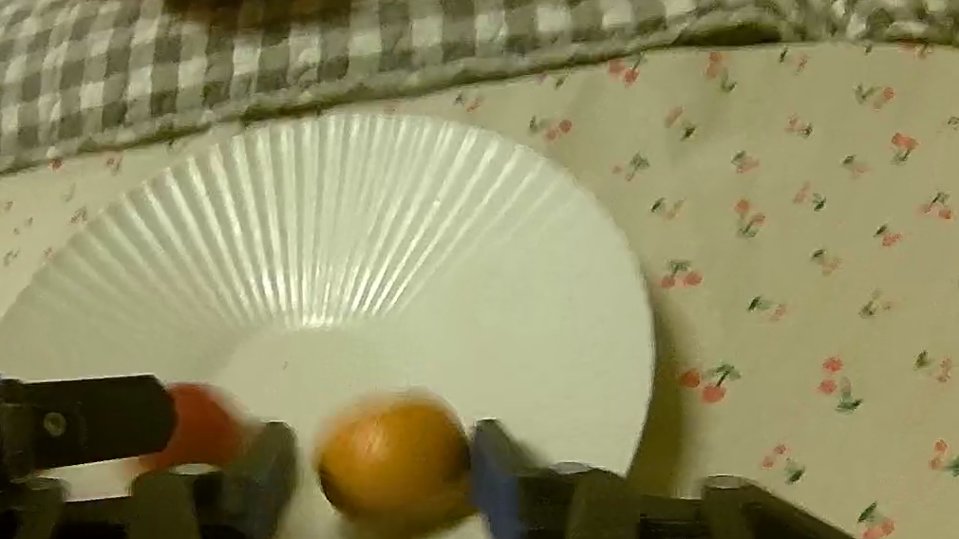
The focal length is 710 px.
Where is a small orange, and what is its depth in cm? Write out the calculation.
Pixel: (394, 462)
Edges: (385, 398), (403, 537)
Apparent size = √((403 - 385)² + (537 - 398)²) = 140 px
Actual size ≈ 2.7 cm
Distance from the camera = focal length × actual size / apparent size = 710 × 2.7 / 140 = 13.7 cm
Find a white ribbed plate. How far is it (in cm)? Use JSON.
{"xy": [310, 265], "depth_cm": 25.2}
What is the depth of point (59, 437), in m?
0.110
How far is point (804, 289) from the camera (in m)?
0.210
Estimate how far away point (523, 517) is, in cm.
9.4
